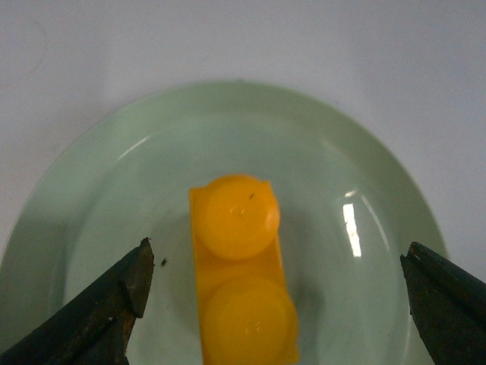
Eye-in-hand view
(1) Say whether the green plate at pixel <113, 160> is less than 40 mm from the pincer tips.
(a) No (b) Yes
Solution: (a) No
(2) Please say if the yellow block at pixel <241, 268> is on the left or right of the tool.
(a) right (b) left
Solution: (b) left
